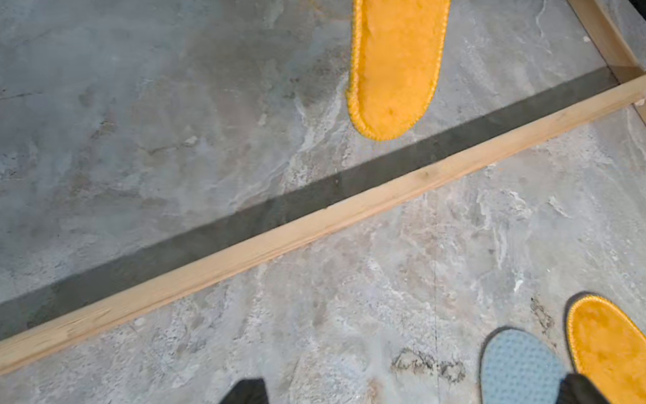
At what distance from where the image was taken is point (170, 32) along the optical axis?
0.378 meters

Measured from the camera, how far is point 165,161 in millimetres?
348

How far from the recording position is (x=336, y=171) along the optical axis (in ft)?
1.160

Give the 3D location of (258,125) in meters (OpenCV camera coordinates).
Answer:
(-0.048, -0.060, 0.360)

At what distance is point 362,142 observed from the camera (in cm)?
36.2

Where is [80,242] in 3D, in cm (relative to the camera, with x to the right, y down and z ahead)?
(-15.5, 2.2, 32.8)

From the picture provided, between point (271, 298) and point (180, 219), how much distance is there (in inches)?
3.30

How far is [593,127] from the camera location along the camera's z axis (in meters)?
0.382

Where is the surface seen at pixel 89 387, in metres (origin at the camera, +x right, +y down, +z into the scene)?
(-0.134, 0.101, 0.306)

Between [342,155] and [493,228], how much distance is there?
14.0 cm

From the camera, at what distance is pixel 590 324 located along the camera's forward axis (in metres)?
0.327

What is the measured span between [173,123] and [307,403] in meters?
0.215

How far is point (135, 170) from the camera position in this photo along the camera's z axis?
34.4 centimetres

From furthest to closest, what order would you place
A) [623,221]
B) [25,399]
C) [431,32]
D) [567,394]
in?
1. [623,221]
2. [25,399]
3. [431,32]
4. [567,394]

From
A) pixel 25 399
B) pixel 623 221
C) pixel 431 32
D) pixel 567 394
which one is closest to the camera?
pixel 567 394

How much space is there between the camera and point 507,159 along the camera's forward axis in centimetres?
36.7

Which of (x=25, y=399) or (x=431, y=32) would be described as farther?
(x=25, y=399)

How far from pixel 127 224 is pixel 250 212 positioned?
0.262ft

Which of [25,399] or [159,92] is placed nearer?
[25,399]

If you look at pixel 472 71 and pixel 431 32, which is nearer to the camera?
pixel 431 32

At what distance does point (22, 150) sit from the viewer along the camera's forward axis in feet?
1.128

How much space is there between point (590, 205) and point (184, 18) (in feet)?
1.288

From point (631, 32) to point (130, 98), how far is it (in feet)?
1.692
